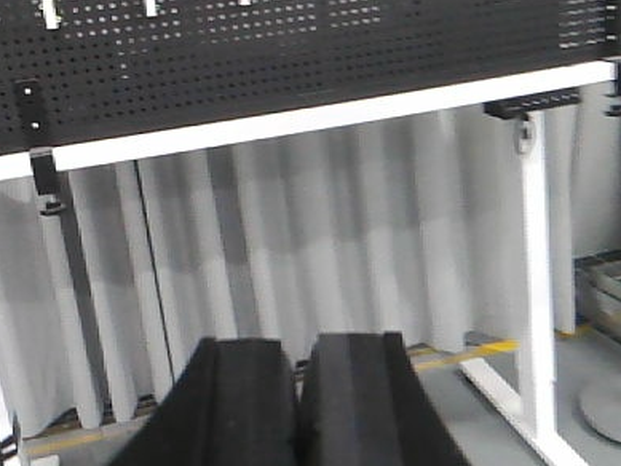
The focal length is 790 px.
Q1. Pixel x=102, y=120 vs pixel x=193, y=300, which is nearer the lens?
A1. Pixel x=102, y=120.

Q2. Let me know whether pixel x=527, y=42 is farther from the camera than 2000 mm. Answer yes or no.
A2. No.

Q3. how far is pixel x=233, y=0 from pixel x=193, y=300 in real life
A rough figure will do.
A3. Roughly 990 mm.

Q4. For this image, determine the depth of pixel x=233, y=0. A rough figure will do.
A4. Roughly 1065 mm.

Q5. How far are pixel x=433, y=289 and pixel x=102, y=120 from each other? A rough figure will do.
A5. Roughly 1202 mm.

Q6. is pixel x=433, y=289 further away than 1000 mm from cam
Answer yes or no.
A6. Yes.

Q7. distance camera pixel x=466, y=3
A rough figure will do.
A7. Roughly 1152 mm.

Q8. quick q: pixel x=553, y=53 under 700 mm from the cam? Answer yes or no.
A8. No.

